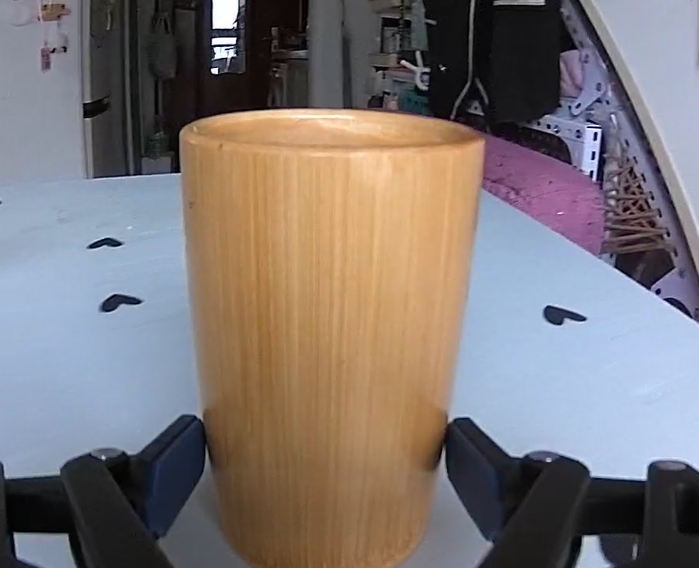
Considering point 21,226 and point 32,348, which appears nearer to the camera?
point 32,348

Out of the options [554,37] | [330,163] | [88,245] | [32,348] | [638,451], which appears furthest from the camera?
[554,37]

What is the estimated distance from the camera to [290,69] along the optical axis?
11.301 ft

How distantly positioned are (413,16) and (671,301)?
1.200 meters

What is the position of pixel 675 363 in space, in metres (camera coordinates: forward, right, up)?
(0.269, 0.171, -0.041)

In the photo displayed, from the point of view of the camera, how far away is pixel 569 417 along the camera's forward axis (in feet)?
0.749

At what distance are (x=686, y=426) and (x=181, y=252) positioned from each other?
0.335 meters

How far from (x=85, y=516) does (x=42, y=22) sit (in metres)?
2.610

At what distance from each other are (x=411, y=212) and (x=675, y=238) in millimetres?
572

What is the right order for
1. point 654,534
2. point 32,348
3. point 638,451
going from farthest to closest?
point 32,348 > point 638,451 > point 654,534

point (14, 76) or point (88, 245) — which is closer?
point (88, 245)

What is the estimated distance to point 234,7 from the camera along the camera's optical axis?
13.145ft

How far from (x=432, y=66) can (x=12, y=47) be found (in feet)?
6.548

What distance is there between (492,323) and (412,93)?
1089 millimetres

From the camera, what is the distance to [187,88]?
412.1cm

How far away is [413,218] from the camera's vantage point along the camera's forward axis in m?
0.098

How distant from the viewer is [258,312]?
0.334 ft

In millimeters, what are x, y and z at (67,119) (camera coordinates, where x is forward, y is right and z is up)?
(2229, -1211, 714)

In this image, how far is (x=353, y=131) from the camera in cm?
13.1

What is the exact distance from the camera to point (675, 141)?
0.520m

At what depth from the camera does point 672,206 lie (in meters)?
0.557

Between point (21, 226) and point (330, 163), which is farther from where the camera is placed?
point (21, 226)

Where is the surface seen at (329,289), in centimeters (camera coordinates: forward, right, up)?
(9.8, -0.3, -0.1)
